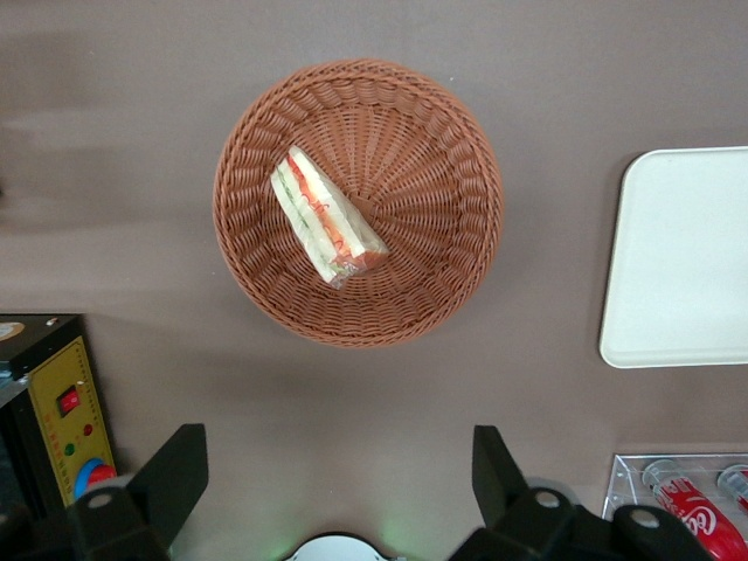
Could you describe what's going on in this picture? The view looks down on a plain grey surface with a round woven basket holding a wrapped sandwich. A pale tray sits to the right, red drinks in a clear container are at the lower right, and a black and yellow machine is at the lower left. Black gripper fingers reach in from the bottom edge.
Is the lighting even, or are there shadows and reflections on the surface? Fairly soft, with faint shadows and reflections
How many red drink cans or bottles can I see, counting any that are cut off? Two are visible, both partly cut off at the edge of the photo.
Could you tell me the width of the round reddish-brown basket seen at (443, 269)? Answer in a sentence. The width across the round reddish-brown basket seen at (443, 269) works out to 0.290 meters.
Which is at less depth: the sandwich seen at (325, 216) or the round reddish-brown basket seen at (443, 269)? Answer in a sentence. Looking at the sandwich seen at (325, 216) and the round reddish-brown basket seen at (443, 269), the camera sits closer to the sandwich.
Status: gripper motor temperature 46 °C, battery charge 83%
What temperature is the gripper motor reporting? 46 °C
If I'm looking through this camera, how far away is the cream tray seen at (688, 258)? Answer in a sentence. In this image, the depth of the cream tray seen at (688, 258) is roughly 0.528 meters.
